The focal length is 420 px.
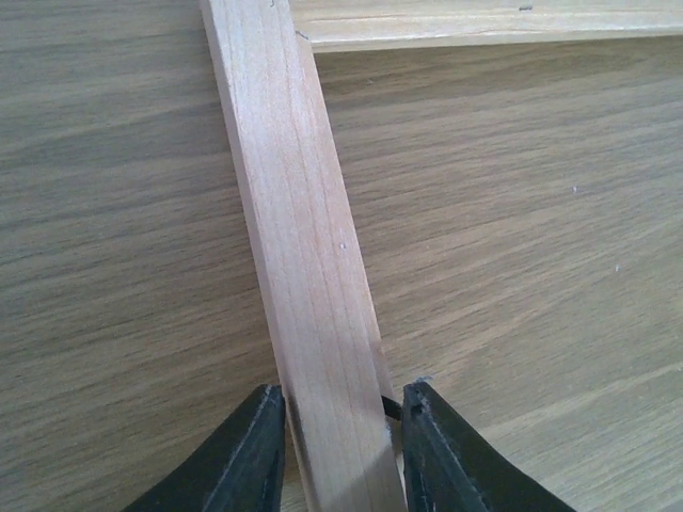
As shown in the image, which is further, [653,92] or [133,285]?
[653,92]

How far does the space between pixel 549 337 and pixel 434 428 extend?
0.260ft

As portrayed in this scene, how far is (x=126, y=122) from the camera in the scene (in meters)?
0.11

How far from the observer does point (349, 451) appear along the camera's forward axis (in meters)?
0.09

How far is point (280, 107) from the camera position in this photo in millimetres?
94

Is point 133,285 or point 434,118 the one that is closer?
point 133,285

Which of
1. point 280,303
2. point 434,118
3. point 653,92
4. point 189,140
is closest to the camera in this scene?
point 280,303

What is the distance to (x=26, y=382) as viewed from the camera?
9.4 centimetres

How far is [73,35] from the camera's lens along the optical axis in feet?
0.35

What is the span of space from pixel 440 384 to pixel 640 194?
0.10 meters

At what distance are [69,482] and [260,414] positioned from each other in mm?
53

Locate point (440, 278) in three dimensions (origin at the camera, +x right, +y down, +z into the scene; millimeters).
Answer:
(30, 5, 124)

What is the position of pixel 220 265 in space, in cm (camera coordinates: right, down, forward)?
(-3.1, 0.1, 10.9)

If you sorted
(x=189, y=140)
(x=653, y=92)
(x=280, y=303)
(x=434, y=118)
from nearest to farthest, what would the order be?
1. (x=280, y=303)
2. (x=189, y=140)
3. (x=434, y=118)
4. (x=653, y=92)

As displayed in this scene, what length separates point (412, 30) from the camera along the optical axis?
0.388ft

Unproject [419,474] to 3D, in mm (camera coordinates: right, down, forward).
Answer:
(16, 43, 83)

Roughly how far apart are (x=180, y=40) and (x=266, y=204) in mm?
62

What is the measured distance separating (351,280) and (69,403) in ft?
0.23

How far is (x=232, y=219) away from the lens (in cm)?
11.1

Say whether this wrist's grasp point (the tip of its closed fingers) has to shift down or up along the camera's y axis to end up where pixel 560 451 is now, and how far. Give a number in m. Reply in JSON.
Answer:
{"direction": "down", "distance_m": 0.024}

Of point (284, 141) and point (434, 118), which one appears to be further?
point (434, 118)

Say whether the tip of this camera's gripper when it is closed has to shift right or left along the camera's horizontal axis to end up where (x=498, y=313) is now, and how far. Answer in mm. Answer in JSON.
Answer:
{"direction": "right", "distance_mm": 48}

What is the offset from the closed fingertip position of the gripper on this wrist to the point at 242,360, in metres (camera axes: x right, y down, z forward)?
(-0.025, -0.009, 0.011)

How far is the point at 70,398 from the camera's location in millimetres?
95

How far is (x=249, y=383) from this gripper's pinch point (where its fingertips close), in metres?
0.03

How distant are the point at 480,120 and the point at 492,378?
0.270 ft

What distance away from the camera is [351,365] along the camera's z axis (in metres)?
0.09
